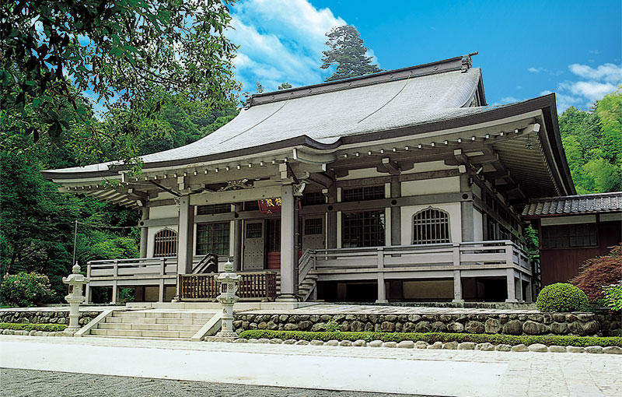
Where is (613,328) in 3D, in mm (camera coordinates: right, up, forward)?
(5496, -2350, 10125)

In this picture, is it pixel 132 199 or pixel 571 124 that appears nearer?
pixel 132 199

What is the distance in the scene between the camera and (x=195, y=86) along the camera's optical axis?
28.8 ft

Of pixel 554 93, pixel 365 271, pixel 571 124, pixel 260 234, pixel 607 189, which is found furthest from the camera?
pixel 571 124

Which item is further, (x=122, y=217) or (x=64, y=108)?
(x=122, y=217)

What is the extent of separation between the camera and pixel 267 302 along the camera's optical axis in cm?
1429

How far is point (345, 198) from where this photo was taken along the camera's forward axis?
17234 mm

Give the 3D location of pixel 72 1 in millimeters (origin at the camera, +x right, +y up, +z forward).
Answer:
(-2009, 1655, 4703)

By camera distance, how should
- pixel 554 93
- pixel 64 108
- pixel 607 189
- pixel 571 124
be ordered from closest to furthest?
pixel 64 108, pixel 554 93, pixel 607 189, pixel 571 124

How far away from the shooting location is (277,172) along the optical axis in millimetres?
14977

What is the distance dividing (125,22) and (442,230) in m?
11.5

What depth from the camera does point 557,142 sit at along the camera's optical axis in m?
14.7

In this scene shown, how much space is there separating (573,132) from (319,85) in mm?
26121

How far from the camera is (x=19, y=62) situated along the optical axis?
4.91m

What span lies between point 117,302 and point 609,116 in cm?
3284

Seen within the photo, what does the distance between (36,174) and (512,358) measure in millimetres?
22379

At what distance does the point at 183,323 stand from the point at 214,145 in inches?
293

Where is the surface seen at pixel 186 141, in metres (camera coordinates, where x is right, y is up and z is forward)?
(-8.91, 4.08, 39.81)

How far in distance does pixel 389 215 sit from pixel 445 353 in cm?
745

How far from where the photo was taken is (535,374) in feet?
22.3

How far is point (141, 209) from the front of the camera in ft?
68.9

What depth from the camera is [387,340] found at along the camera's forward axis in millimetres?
10688

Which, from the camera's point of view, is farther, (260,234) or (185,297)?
(260,234)
